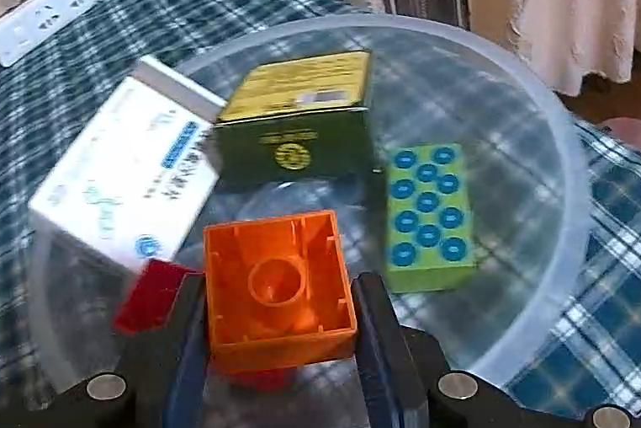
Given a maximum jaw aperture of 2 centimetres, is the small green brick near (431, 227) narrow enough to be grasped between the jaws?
nope
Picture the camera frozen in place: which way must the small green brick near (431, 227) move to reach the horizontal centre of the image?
left
